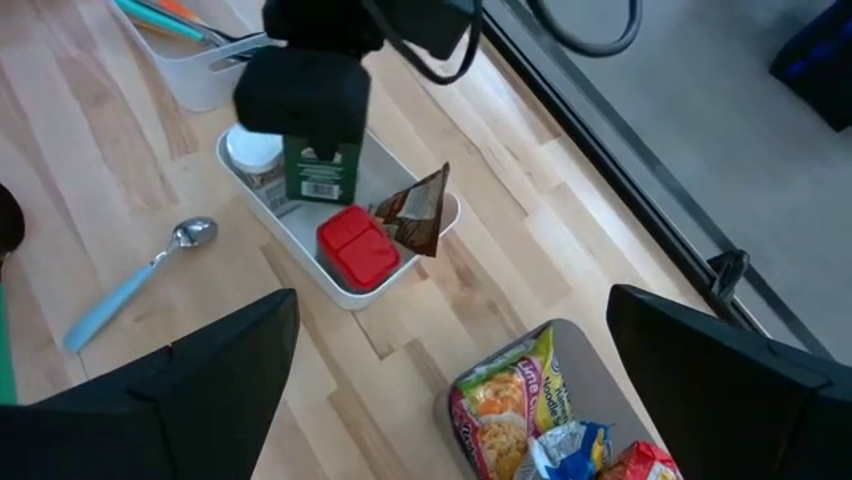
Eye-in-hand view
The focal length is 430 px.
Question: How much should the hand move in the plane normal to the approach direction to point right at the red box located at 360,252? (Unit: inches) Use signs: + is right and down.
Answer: (-2.4, 3.1)

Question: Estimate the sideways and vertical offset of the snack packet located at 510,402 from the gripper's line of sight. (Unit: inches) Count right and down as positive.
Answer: (2.2, 6.9)

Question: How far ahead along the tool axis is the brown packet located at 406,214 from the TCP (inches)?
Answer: 11.4

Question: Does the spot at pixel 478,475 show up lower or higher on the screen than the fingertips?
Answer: lower

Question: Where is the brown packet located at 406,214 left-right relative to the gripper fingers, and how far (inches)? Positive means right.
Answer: -1.0

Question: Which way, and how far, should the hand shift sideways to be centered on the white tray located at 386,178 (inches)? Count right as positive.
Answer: -2.0

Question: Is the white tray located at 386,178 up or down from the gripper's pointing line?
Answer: down

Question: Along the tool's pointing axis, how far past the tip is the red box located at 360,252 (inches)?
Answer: 8.9

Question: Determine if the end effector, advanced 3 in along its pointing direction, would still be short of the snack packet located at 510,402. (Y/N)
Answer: Y

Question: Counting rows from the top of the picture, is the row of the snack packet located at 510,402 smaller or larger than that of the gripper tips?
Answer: larger

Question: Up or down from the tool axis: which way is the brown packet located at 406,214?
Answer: down

